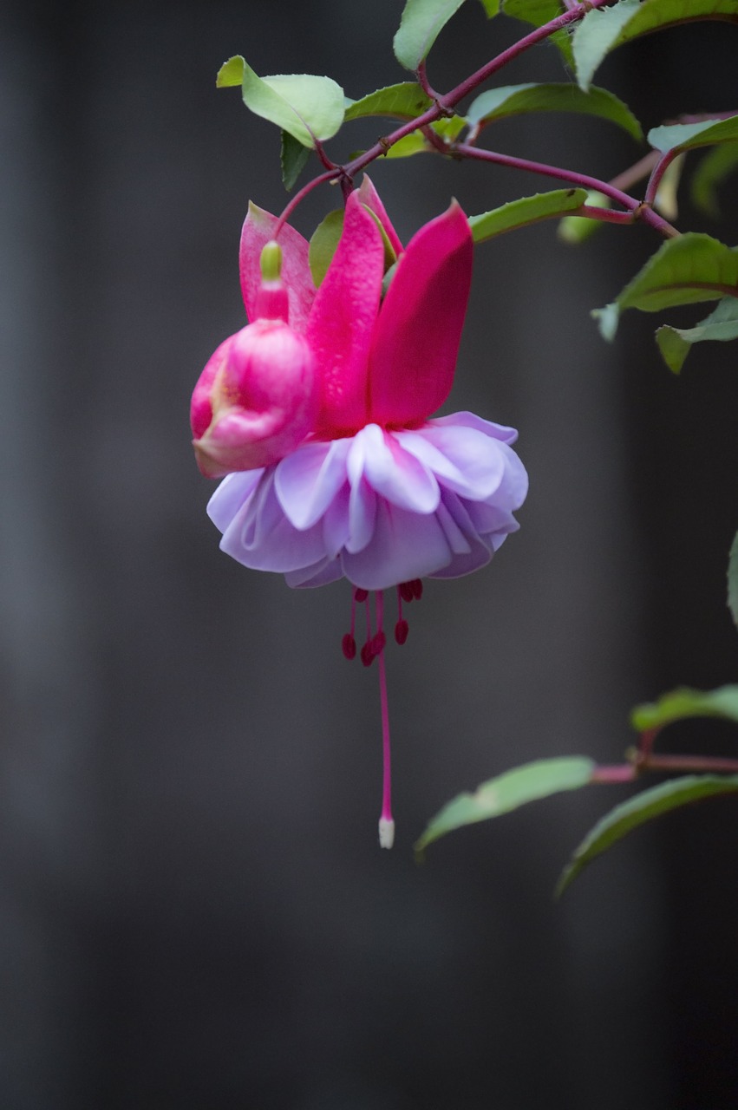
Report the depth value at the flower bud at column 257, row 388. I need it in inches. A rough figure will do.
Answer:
7 inches
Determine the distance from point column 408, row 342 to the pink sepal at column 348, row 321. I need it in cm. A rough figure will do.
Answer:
1 centimetre
